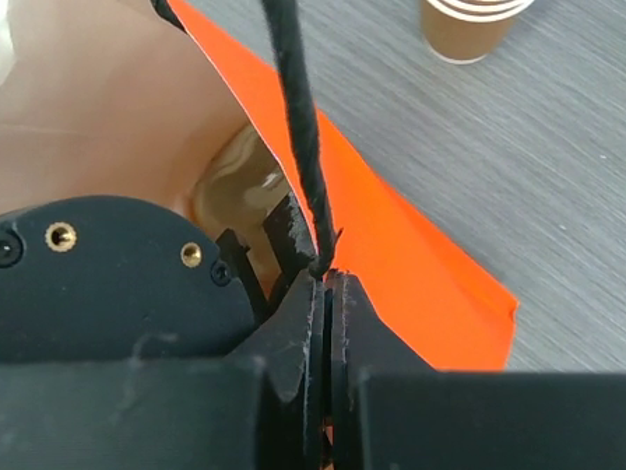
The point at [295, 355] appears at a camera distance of 9 cm.
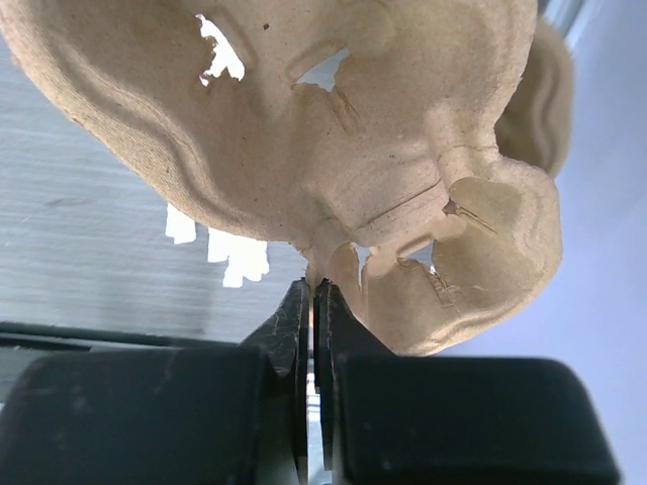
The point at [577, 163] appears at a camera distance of 24 cm.
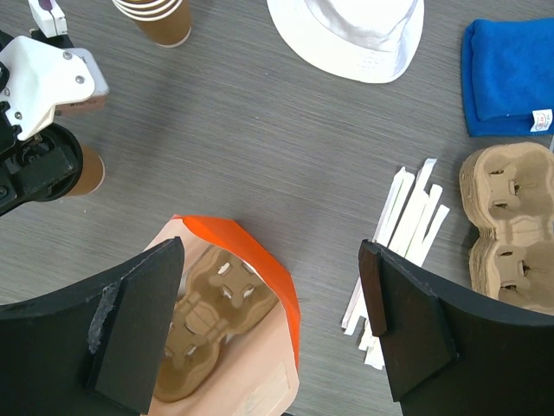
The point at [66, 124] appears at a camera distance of 46 cm.
